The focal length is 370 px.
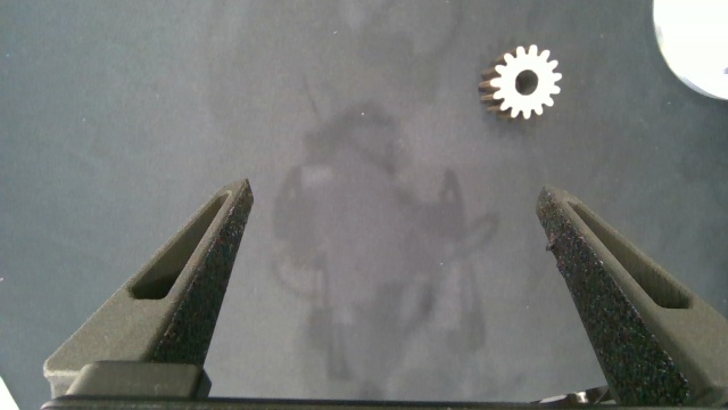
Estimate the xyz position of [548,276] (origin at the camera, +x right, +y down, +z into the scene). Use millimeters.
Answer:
(140, 54, 279)

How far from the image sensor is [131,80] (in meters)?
0.239

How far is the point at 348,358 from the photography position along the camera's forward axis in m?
0.291

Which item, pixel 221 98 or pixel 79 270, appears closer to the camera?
pixel 221 98

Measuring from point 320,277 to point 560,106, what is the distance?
0.207m

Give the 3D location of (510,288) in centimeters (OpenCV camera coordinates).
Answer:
(11.2, 6.4, 28.1)

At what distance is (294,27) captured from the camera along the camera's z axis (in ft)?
0.767

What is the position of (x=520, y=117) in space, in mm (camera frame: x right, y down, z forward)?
(107, -59, 250)

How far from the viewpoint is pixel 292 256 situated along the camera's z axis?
10.66 inches

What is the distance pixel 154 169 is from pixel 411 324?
0.716 feet

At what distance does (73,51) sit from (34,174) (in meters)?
0.089

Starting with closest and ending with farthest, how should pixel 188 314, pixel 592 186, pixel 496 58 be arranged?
pixel 188 314 → pixel 496 58 → pixel 592 186

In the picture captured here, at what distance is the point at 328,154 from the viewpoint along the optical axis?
25.4 cm

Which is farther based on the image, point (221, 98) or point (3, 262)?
point (3, 262)

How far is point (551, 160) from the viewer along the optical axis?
0.847ft

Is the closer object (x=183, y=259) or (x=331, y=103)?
(x=183, y=259)

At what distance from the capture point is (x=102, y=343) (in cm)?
6.6

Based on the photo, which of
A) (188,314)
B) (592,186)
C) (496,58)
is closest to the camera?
(188,314)

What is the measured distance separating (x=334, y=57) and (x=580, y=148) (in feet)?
0.592

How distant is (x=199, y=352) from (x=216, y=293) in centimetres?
1.5

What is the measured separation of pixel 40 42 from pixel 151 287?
9.86 inches

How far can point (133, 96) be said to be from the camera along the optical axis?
24.1 cm

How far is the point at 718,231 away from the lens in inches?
10.78
